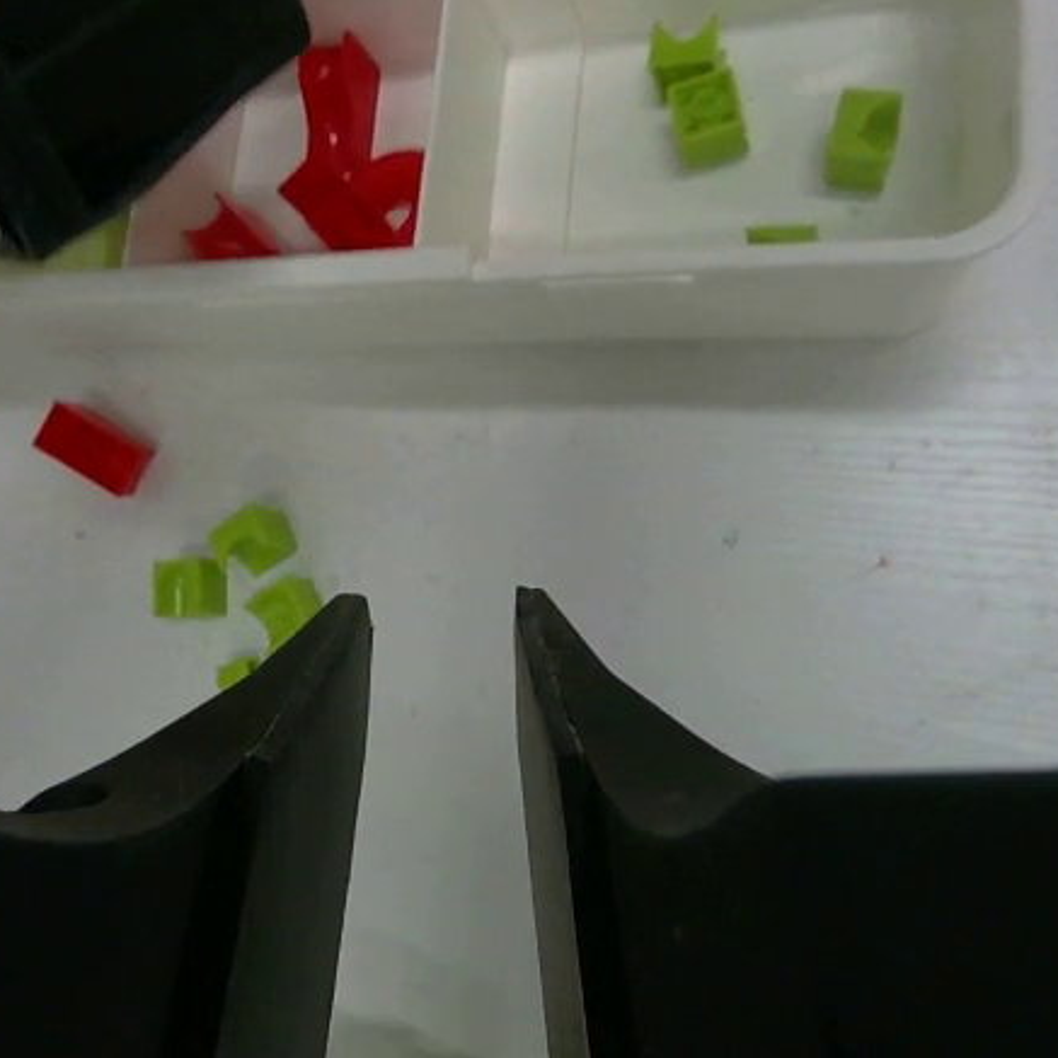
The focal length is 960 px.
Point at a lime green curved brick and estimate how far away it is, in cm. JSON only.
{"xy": [257, 536], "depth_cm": 25.4}
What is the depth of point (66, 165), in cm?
14.4
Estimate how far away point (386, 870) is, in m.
0.24
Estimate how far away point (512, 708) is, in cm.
23.4
